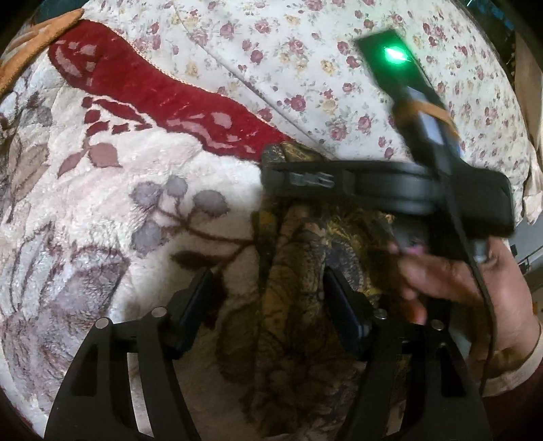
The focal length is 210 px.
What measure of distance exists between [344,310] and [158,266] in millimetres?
104

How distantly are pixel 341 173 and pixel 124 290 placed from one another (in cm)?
12.6

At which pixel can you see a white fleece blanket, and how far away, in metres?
(118,203), 0.111 metres

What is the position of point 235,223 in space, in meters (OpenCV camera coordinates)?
(-0.024, 0.001, 0.150)

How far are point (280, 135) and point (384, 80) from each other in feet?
0.734

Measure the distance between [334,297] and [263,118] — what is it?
11.05 inches

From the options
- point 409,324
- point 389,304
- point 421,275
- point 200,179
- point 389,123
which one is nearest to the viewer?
point 409,324

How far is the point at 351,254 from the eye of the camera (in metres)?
0.133

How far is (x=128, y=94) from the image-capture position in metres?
0.193

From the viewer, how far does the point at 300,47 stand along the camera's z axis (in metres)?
0.231

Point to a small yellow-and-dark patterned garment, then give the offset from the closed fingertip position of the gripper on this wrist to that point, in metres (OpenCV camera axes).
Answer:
[295, 271], offset (0.014, -0.009, -0.024)

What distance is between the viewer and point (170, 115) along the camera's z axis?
21.0 centimetres

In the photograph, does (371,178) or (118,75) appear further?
(118,75)

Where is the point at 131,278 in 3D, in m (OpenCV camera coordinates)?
(-0.080, 0.033, 0.099)

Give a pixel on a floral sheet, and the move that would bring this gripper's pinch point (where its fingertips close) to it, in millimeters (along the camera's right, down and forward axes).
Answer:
(305,61), offset (55, -274, 109)

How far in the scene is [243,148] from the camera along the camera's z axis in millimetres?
218

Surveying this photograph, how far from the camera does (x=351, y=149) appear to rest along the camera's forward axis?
307mm

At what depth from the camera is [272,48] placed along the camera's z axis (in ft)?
0.753

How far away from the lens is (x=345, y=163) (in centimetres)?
7.8

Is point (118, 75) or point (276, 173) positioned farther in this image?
point (118, 75)
